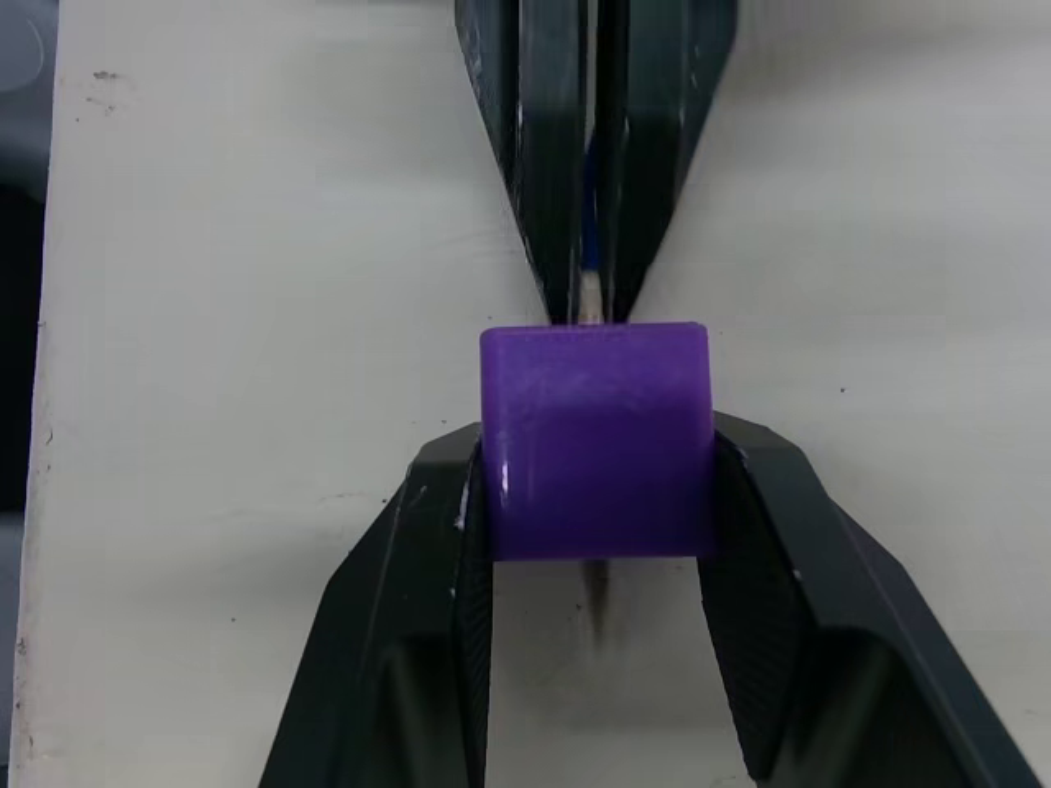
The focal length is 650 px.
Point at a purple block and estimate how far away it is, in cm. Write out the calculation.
Location: (596, 411)
Edge pixels: (594, 327), (601, 557)
Size in the image = sqrt((601 - 594)^2 + (557 - 327)^2) = 230 px
Physical size ≈ 2.8 cm
Distance = focal length * physical size / size in the image = 650 * 2.8 / 230 = 7.9 cm
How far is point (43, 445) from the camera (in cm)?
10.5
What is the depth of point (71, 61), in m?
0.119
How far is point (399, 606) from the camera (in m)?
0.062
